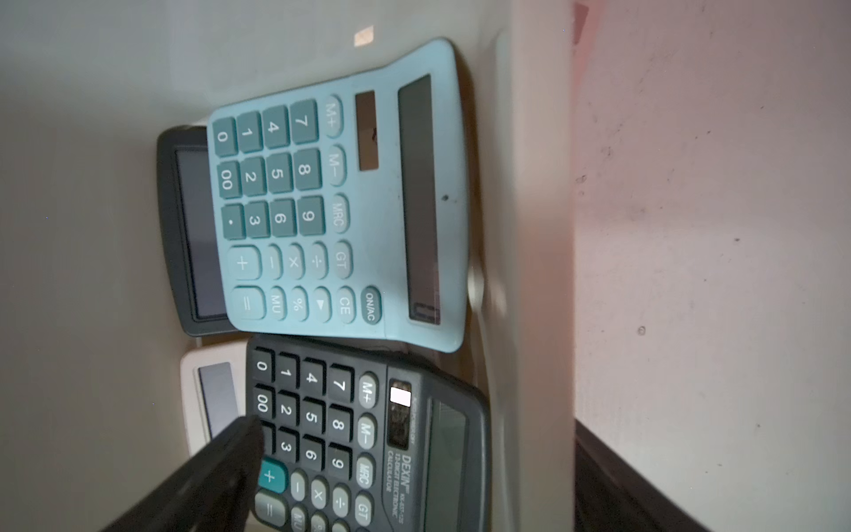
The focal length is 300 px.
If each object's y is its pixel distance from the top edge of the image, which is farther from zero, the light blue calculator at (338, 161) or the black calculator at (376, 429)? the black calculator
Would the black calculator at (376, 429) have a bigger row number than the light blue calculator at (338, 161) in an image array where row 0 is the top? yes
